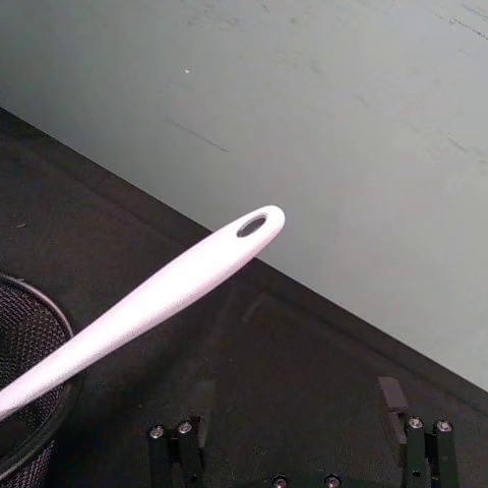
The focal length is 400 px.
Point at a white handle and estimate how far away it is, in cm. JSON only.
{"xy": [184, 280], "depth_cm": 12.6}
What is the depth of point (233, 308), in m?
0.337
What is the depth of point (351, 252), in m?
0.710
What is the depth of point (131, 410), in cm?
24.8
